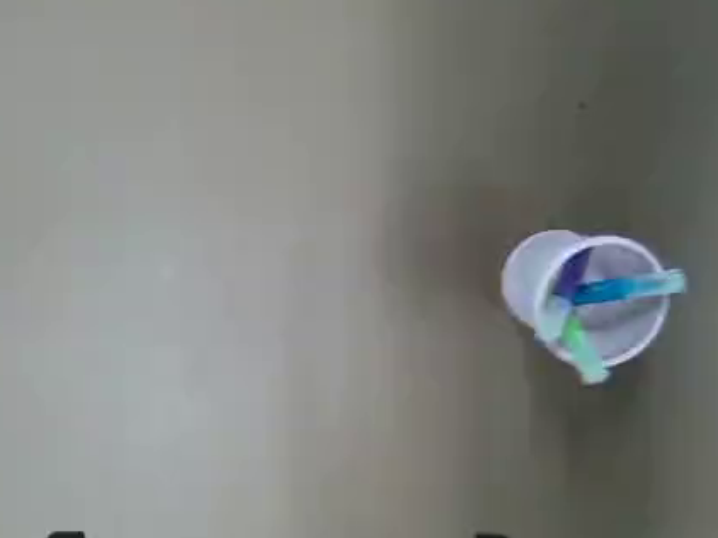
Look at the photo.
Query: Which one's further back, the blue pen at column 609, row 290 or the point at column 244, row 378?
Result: The point at column 244, row 378 is further away.
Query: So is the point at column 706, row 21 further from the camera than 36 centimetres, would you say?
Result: Yes
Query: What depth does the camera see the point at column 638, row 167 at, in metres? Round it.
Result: Maybe 0.54 metres.
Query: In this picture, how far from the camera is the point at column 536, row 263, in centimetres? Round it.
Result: Close to 49 centimetres.
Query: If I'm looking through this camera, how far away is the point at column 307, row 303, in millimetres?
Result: That's 540 millimetres.
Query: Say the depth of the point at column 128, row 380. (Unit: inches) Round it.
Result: Roughly 21 inches from the viewpoint.
